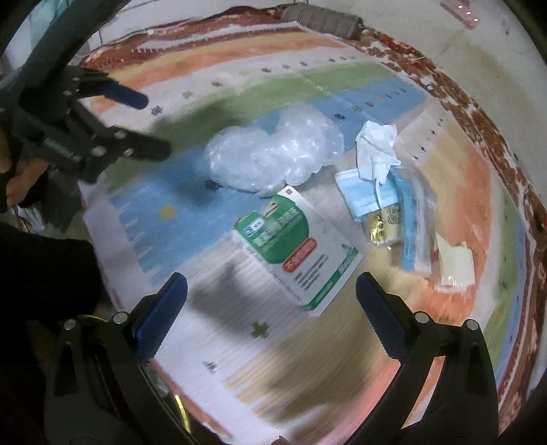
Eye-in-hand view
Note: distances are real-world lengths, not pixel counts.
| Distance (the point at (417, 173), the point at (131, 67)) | 653 millimeters |
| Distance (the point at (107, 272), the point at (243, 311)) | 151 millimeters |
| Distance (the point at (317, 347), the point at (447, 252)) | 180 millimeters |
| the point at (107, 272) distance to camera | 166 millimeters |
